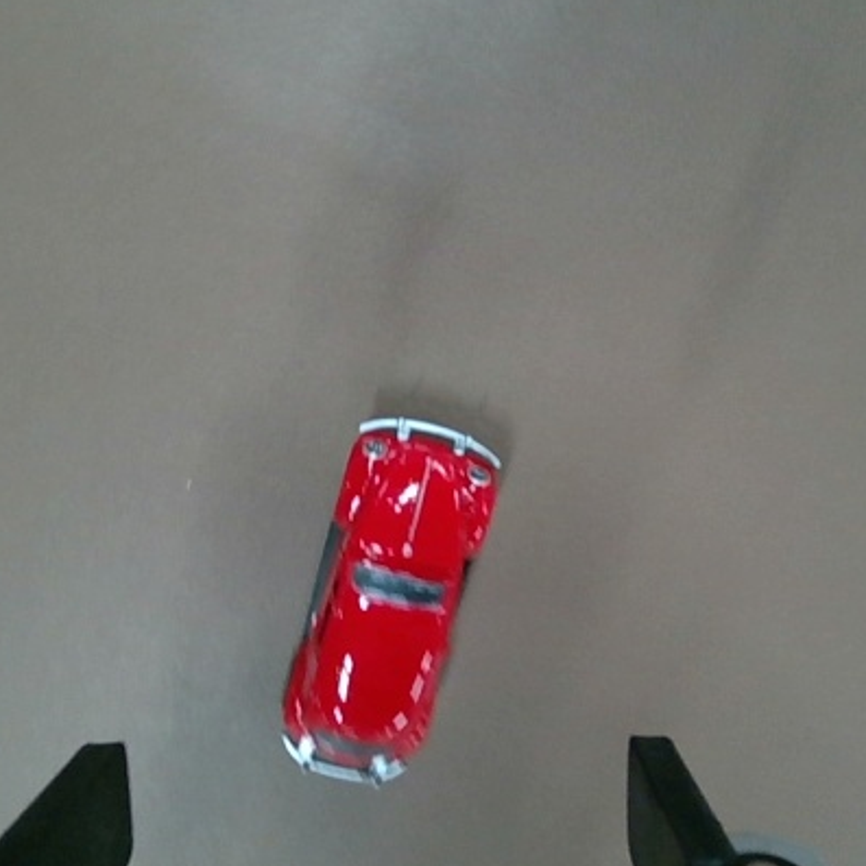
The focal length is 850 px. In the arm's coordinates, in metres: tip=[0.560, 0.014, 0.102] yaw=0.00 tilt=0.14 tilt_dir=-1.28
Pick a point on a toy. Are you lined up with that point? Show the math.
Toy: at (393, 605)
Spot straight below the gripper: (388, 596)
Offset right in the image ≈ 0.001 m
Offset up in the image ≈ -0.003 m
Image right, in the arm's axes = (cos(yaw), sin(yaw)) = (cos(0.00), sin(0.00)) = (1.000, 0.000)
Image up, in the arm's axes = (-sin(yaw), cos(yaw)) = (0.000, 1.000)
Move = offset right × image right + offset up × image up = 0.001 × (1.000, 0.000) + (-0.003) × (0.000, 1.000) = (0.001, -0.003) m
New position = tip + move = (0.560, 0.014) + (0.001, -0.003) = (0.561, 0.011) m
Length of the move = √(0.001² + (-0.003)²) = 0.003 m
Lined up (within 0.02 m)? 0.003 < 0.02, so yes
